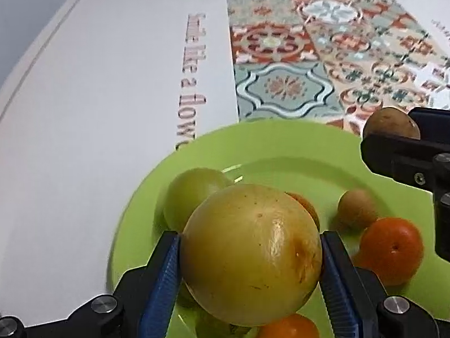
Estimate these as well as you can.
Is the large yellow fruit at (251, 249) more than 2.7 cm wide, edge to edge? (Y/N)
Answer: Y
